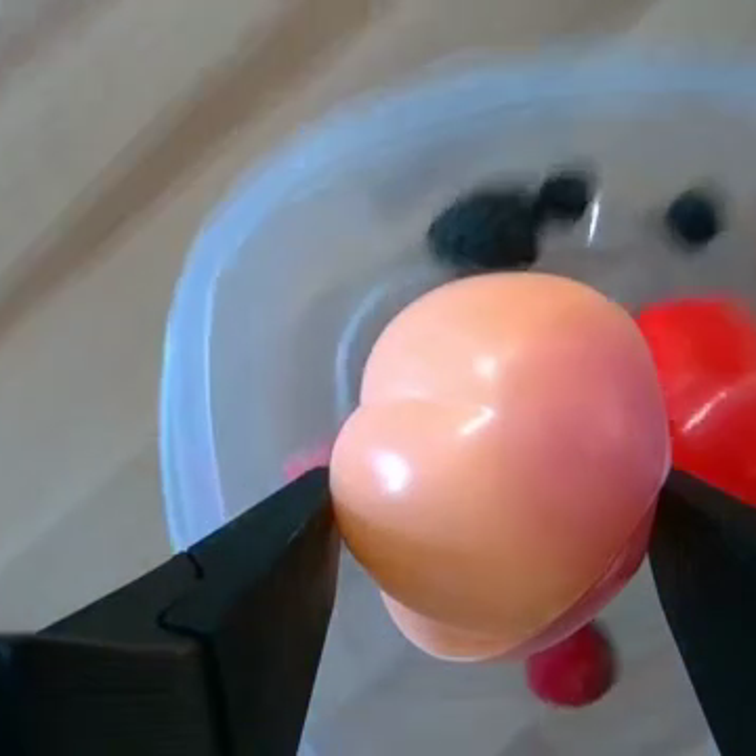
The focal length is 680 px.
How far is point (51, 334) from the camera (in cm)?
17.6
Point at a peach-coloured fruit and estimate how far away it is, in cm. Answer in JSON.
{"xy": [498, 463], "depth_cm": 8.3}
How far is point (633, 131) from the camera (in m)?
0.19
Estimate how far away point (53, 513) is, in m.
0.18
